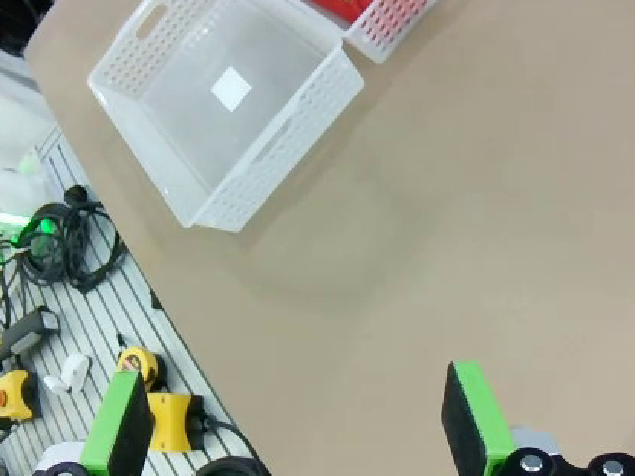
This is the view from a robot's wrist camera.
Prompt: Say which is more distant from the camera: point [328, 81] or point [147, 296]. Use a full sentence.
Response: Looking at point [328, 81] and point [147, 296], the one further back is point [147, 296].

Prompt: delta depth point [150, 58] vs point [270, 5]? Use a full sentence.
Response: Compared with point [270, 5], point [150, 58] is farther from the lens by 9.5 cm.

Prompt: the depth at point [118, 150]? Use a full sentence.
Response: The z-distance from the camera to point [118, 150] is 67.6 cm.

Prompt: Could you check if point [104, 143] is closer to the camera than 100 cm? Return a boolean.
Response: True

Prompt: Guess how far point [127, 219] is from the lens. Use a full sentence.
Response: Relative to the camera, point [127, 219] sits at a depth of 63.5 cm.

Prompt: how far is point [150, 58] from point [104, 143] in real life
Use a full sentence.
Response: The direct distance between point [104, 143] and point [150, 58] works out to 13.2 cm.

